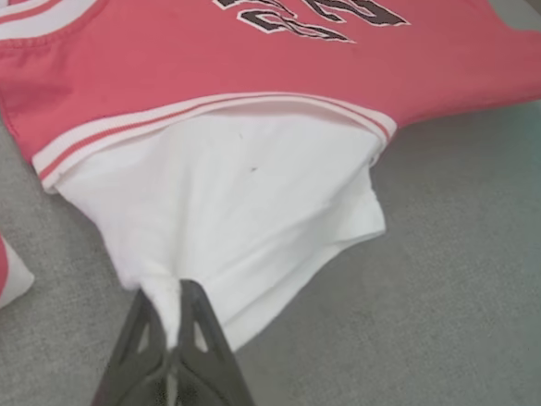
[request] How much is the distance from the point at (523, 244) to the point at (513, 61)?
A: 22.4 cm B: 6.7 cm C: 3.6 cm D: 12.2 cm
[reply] D
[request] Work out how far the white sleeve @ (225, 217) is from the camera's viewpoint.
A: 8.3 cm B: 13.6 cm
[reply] B
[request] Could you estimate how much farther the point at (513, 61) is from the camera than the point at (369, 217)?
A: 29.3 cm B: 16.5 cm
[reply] B
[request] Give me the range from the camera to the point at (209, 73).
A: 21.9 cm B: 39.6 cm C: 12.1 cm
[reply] A
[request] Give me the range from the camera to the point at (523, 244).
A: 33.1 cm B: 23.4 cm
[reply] A
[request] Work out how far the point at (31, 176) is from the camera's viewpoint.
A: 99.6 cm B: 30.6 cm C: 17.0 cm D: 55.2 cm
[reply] C
